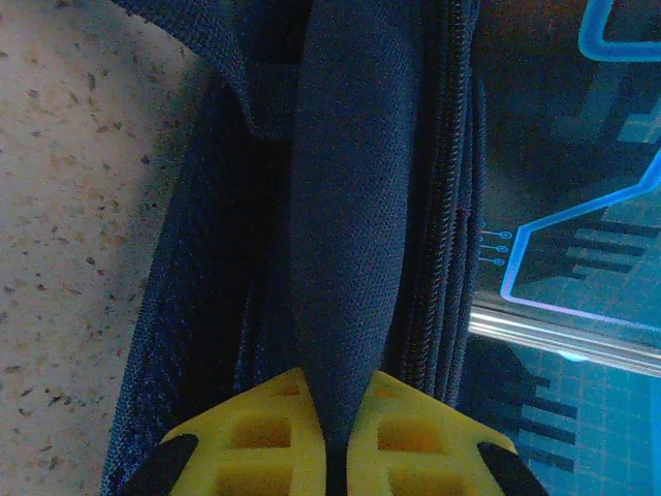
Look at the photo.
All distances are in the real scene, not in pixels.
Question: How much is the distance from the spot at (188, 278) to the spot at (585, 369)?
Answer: roughly 81.8 centimetres

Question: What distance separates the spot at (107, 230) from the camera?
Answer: roughly 11.2 centimetres

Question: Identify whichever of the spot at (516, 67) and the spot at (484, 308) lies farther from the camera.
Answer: the spot at (484, 308)

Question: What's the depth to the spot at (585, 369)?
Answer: roughly 72.3 centimetres

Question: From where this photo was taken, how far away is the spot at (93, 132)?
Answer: roughly 10.3 centimetres

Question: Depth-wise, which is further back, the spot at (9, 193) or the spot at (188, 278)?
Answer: the spot at (188, 278)

